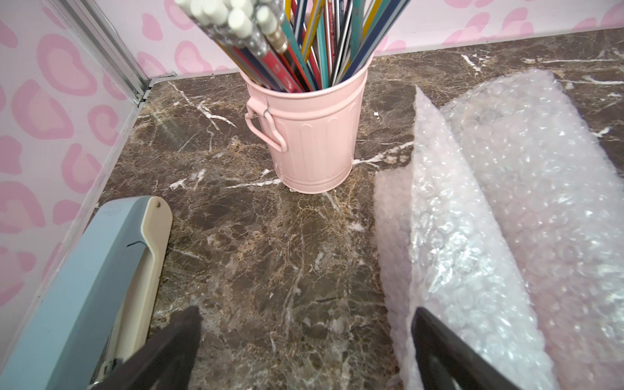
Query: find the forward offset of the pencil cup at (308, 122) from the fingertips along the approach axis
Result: 9.3 centimeters.
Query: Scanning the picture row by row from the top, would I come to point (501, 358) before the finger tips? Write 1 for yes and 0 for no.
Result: 0.
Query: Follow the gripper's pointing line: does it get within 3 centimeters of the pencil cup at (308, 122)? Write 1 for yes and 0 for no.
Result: 0
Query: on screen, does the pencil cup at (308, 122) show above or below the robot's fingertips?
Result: Above.
